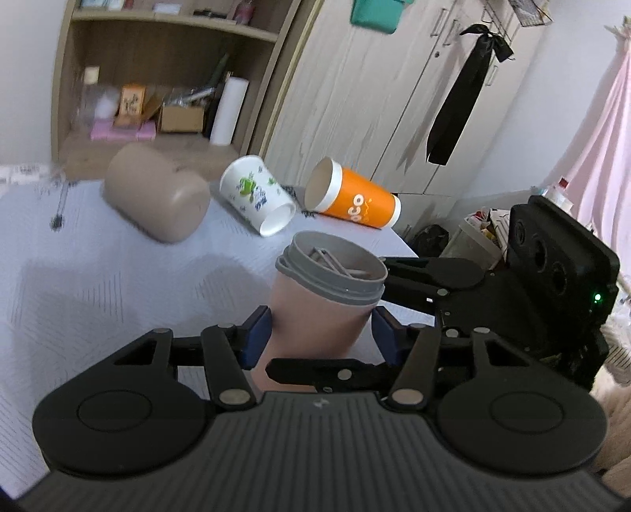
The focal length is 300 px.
Would shifting the tan bottle at <167, 201> to the left, in the camera's view, reduce its clearance from the orange paper cup at <336, 191>?
=> no
If I tell a helper to swap the orange paper cup at <336, 191> with the tan bottle at <167, 201>, in which direction would they carry the orange paper cup at <336, 191> across the image, right or left?
=> left
